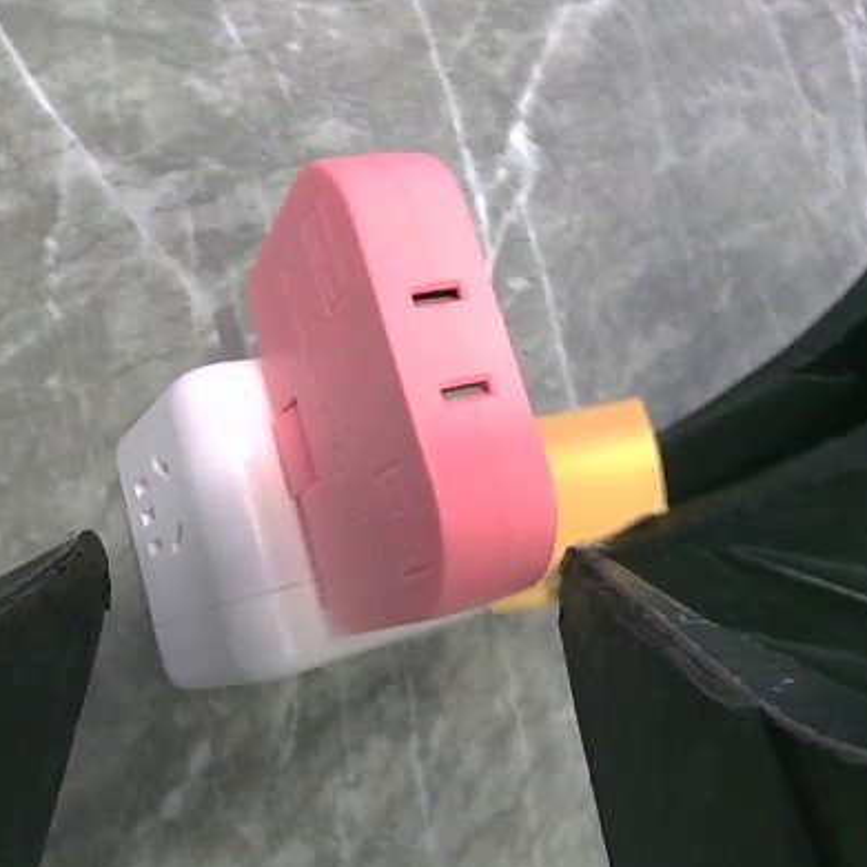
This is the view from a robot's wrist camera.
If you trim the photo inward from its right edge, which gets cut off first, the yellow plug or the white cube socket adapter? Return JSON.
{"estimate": "the yellow plug"}
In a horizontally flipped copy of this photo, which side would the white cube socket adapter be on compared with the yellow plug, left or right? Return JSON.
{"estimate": "right"}
